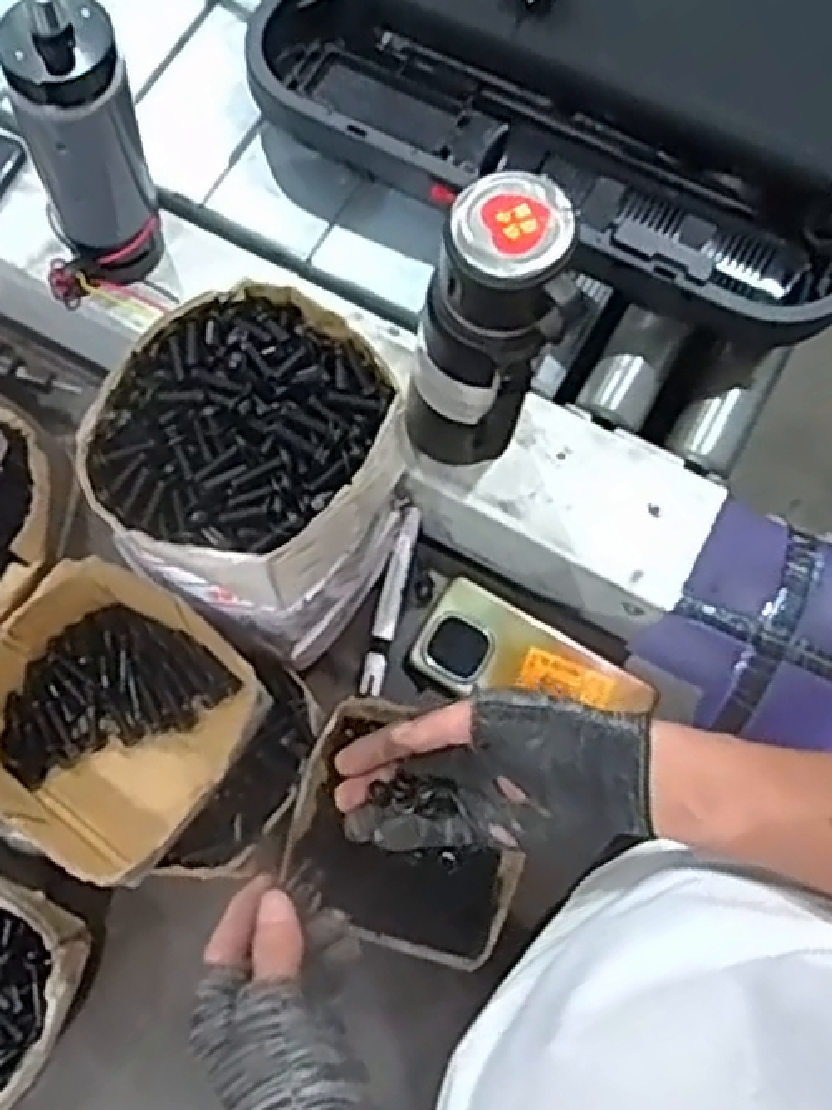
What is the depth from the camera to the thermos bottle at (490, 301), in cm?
61.3
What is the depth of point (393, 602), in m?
0.74
